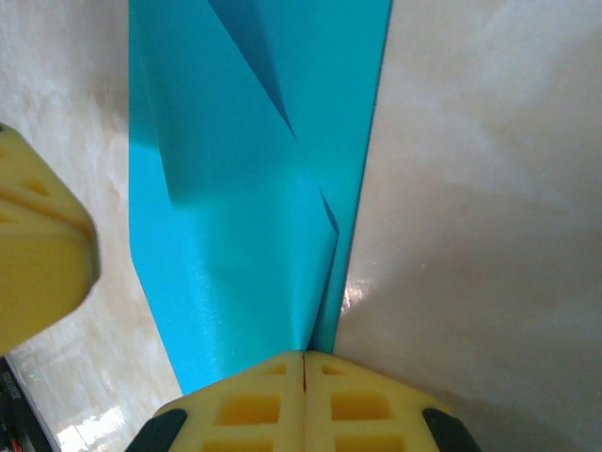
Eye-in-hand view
[INFO] farther from viewpoint the spot at (x=245, y=133) vs the spot at (x=472, y=298): The spot at (x=245, y=133).
[INFO] Euclidean distance the spot at (x=331, y=314) to the spot at (x=345, y=76): 5.1 cm.
[INFO] camera-to-spot at (x=405, y=24) distance: 6.4 cm.
[INFO] depth to the spot at (x=331, y=314): 8.5 cm.
[INFO] the spot at (x=329, y=83) ↔ the spot at (x=277, y=80) distance: 1.4 cm.
[INFO] lens-to-spot at (x=277, y=80) distance: 8.2 cm.
[INFO] viewer distance to the spot at (x=329, y=83): 7.4 cm.
[INFO] the spot at (x=345, y=76) distance to camera: 7.2 cm.
